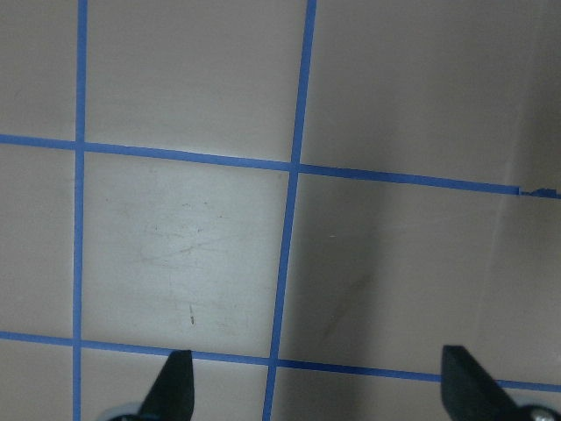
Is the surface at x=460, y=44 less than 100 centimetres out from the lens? Yes
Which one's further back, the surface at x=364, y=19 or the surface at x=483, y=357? surface at x=483, y=357
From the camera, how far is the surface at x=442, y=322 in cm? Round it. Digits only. 49
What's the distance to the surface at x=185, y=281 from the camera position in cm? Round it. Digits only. 48
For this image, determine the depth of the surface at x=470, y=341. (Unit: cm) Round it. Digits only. 49
